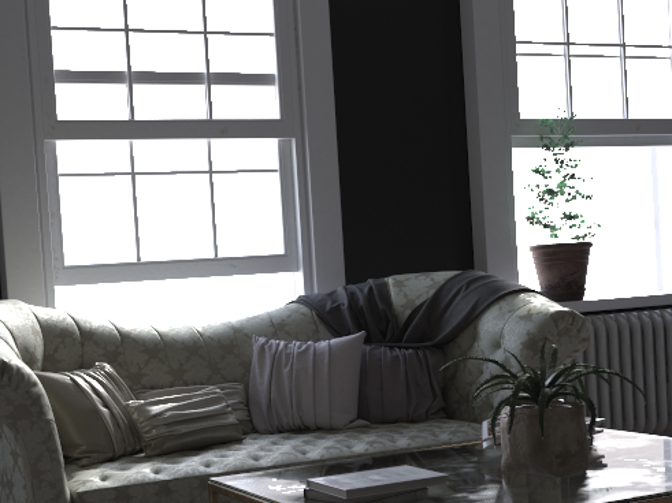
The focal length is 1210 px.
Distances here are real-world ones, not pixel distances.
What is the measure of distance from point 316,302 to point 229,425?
1.03 m

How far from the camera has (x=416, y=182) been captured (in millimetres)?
7029

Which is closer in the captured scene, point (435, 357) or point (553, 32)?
point (435, 357)

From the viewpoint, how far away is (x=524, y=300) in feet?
18.4

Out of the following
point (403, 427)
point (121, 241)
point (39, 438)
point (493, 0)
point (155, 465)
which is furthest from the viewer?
point (493, 0)

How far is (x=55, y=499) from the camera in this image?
4.31 meters

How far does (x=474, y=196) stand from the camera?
23.5ft

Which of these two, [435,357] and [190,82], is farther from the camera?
[190,82]

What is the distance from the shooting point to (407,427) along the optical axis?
546cm

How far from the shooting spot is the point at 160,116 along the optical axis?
6238mm

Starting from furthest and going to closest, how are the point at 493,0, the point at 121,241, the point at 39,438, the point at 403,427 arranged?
the point at 493,0
the point at 121,241
the point at 403,427
the point at 39,438

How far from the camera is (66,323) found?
211 inches

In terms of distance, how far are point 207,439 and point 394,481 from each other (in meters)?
2.14

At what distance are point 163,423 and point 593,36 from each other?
13.1 ft

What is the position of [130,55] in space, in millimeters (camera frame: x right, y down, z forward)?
(-1040, -991, 6171)

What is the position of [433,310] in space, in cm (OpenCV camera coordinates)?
(47, 29, 588)

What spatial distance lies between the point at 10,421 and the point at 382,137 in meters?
3.28

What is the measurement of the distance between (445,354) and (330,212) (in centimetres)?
119

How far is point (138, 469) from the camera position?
4.64m

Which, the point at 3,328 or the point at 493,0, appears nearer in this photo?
the point at 3,328

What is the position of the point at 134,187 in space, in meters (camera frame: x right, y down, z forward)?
(-1.03, -0.32, 6.20)

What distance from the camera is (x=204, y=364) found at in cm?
563

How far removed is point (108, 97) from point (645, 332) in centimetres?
345
